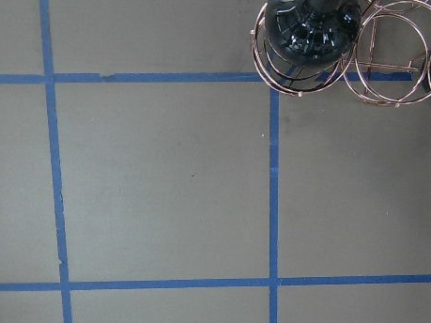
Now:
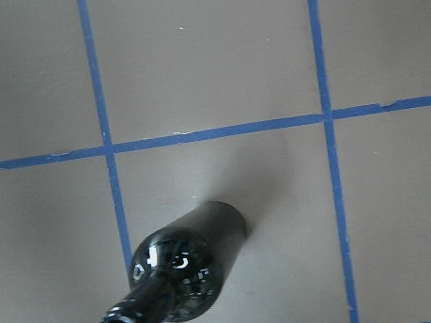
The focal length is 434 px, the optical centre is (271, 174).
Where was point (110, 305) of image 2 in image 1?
out of view
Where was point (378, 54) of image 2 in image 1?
[101, 26]
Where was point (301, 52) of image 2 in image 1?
[27, 11]
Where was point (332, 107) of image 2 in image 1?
[55, 70]
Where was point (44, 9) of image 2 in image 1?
out of view
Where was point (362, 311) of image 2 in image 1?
[73, 266]
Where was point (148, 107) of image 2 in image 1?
out of view
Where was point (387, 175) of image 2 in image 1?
[102, 141]
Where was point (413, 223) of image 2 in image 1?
[124, 189]
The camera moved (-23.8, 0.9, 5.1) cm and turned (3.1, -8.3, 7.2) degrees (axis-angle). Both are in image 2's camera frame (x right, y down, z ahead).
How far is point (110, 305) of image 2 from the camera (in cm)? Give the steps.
Same point in image 1: out of view, so can't triangulate
Depth ≈ 49.6 cm
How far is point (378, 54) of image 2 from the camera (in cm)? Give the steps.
Same point in image 1: (101, 26)
Lens distortion: small
Without the rotation = (101, 26) rotated by (-3.1, 8.3, -7.2) degrees = (157, 75)
Parallax in x = 157 − 378 = -221 px
Pixels from centre = 157 − 271 = -114 px
Depth = (focal length × move right − pixels from centre × move ahead) / parallax = (434 × (-23.8) − (-114) × 5.1) / (-221) = (-10329.2 − (-581.4)) / (-221) = -9747.8 / (-221) = 44.1 cm
